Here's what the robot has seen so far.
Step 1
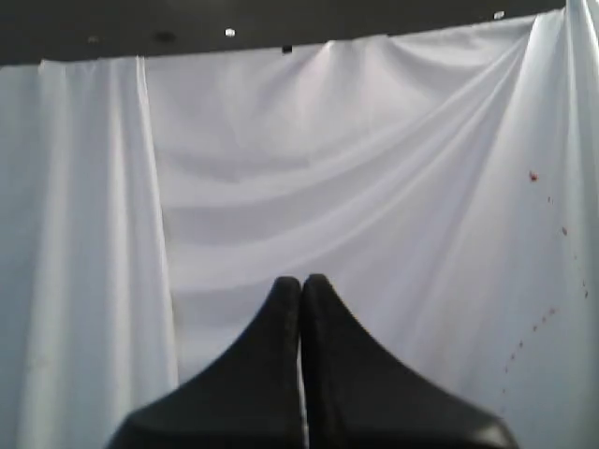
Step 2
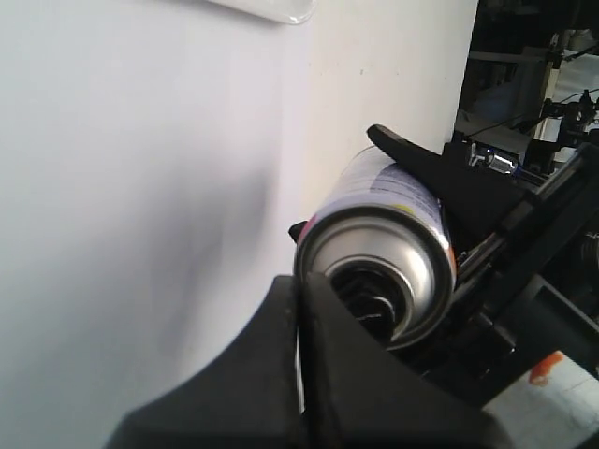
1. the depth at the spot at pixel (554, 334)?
7.4 inches
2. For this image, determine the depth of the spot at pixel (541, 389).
6.9 inches
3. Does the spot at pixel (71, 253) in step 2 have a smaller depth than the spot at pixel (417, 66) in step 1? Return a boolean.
True
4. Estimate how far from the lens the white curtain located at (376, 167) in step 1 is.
34.8 inches
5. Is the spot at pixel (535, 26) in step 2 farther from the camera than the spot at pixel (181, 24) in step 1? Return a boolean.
True
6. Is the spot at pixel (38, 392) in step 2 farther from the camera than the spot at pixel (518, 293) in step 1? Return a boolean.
False
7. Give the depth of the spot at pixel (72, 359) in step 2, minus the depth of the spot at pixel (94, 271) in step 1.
-24.6 inches
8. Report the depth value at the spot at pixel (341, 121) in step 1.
34.3 inches
